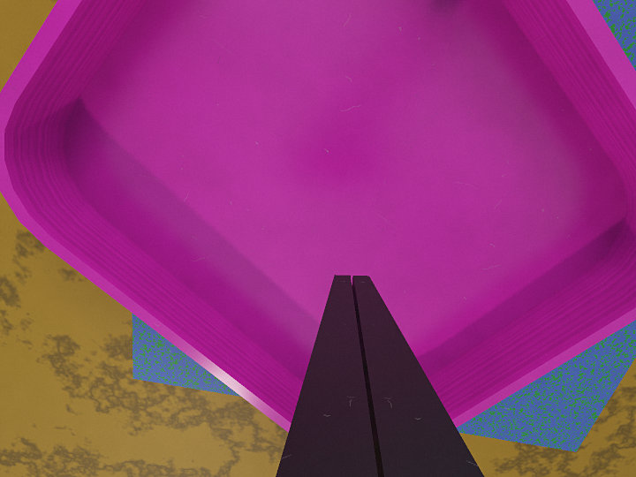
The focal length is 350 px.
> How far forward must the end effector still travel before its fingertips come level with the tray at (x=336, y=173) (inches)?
3.2 inches
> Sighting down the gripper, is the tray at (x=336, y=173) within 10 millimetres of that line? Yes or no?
no
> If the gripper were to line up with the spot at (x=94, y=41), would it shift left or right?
left
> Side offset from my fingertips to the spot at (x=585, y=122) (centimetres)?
right by 11.9 centimetres
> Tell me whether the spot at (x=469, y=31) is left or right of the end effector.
right
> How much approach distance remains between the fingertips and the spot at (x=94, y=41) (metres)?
0.067 metres
